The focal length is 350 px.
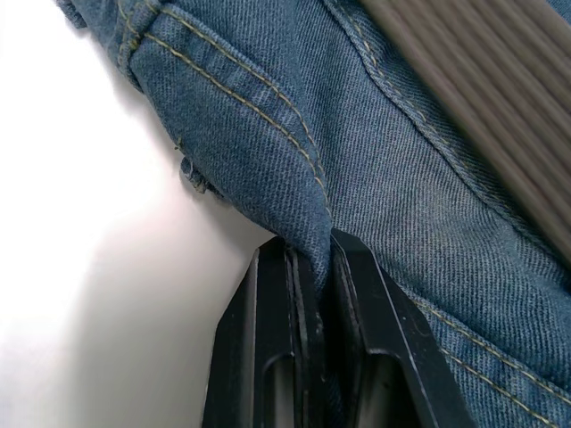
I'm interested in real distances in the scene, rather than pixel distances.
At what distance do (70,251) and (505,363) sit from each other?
11.9cm

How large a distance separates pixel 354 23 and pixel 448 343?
9.6 cm

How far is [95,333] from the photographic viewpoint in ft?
0.309

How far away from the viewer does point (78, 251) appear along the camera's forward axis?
0.100 metres

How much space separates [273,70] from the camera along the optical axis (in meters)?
0.083

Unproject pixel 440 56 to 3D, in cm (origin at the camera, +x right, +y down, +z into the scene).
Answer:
(4.8, -4.8, 10.8)

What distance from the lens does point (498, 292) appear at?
0.293ft

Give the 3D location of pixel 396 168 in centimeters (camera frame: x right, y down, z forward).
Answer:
(3.3, -1.2, 10.2)

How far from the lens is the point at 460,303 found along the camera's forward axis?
0.289 ft

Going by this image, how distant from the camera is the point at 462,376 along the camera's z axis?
0.084 m

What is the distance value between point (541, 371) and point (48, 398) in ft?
0.403

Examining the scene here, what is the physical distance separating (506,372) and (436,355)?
0.133ft

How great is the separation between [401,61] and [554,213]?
0.063 meters

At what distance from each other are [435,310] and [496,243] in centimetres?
2.8

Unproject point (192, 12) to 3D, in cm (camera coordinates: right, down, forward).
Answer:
(-2.2, -4.7, 8.3)

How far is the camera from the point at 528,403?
0.081m

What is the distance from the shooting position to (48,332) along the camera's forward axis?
9.3cm

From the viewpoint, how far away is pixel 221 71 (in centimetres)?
8.2
